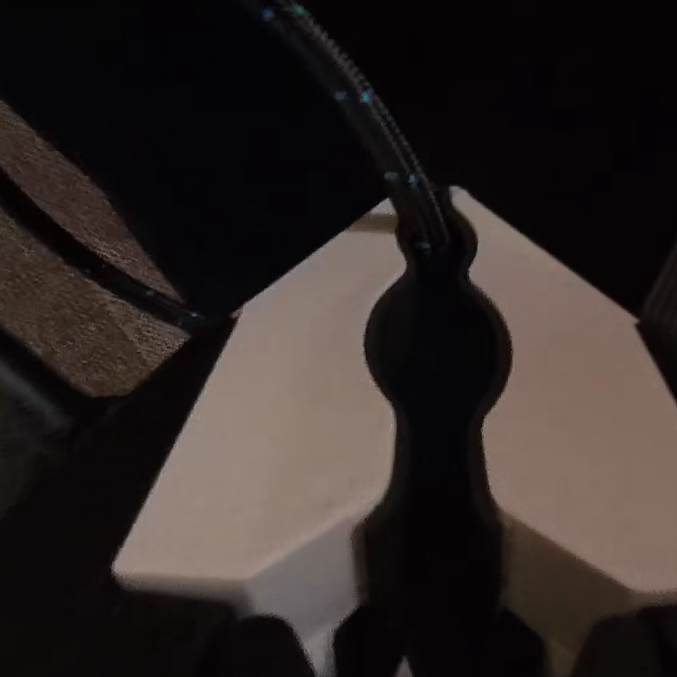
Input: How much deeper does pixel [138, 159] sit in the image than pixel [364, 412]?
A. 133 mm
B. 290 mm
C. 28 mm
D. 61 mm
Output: A.
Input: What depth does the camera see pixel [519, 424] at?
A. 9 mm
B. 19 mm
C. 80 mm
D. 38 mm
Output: C.
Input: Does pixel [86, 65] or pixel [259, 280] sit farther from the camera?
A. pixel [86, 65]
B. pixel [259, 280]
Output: B.
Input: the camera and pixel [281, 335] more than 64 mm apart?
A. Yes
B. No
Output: A.
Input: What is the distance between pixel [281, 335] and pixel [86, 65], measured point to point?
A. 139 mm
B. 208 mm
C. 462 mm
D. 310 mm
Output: A.
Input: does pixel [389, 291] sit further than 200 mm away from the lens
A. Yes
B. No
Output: B.
